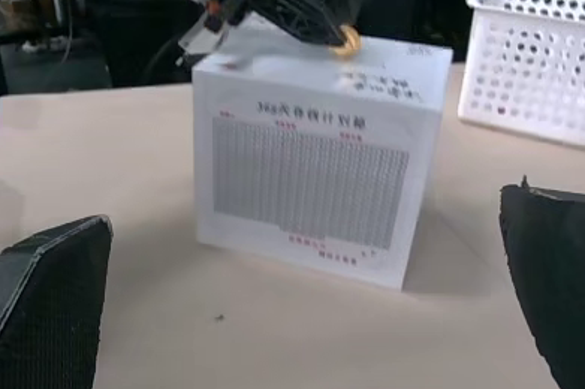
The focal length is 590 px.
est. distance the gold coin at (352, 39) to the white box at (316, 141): 9.3 cm.
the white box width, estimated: 16.2 cm.
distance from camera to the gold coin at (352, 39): 43.0 cm.
